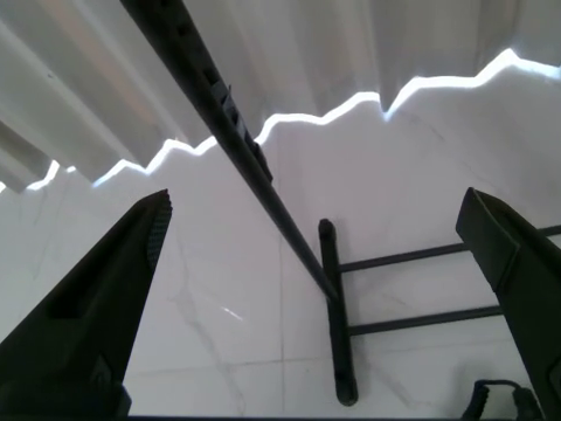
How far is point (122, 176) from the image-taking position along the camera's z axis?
1.242 meters

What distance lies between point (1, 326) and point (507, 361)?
50.50 inches

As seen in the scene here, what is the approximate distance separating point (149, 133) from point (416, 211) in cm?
84.2

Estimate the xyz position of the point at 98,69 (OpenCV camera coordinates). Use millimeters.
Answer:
(-492, -382, 1022)

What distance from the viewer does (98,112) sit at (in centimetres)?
110.3

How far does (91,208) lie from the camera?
47.58 inches

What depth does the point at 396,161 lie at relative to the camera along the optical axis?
0.973 metres

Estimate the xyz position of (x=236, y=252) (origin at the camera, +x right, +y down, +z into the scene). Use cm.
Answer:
(-11.2, 10.7, 97.2)

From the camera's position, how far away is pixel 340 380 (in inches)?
28.27

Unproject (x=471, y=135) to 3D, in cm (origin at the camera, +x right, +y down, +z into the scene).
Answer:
(48.6, -19.2, 94.9)

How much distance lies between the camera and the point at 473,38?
96.1 centimetres

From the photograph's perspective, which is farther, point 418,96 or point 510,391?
point 418,96

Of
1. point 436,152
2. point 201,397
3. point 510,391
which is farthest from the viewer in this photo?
point 436,152

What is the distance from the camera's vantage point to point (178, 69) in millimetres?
311

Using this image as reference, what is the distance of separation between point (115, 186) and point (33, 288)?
382 mm

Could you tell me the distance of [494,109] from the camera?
963mm

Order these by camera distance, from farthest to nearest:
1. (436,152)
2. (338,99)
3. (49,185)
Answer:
(49,185), (338,99), (436,152)

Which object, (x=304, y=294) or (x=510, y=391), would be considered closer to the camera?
(x=510, y=391)

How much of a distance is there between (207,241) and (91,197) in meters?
0.489

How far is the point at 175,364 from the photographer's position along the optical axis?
0.865 metres

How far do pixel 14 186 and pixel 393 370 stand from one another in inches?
54.42

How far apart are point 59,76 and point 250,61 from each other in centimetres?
51.8
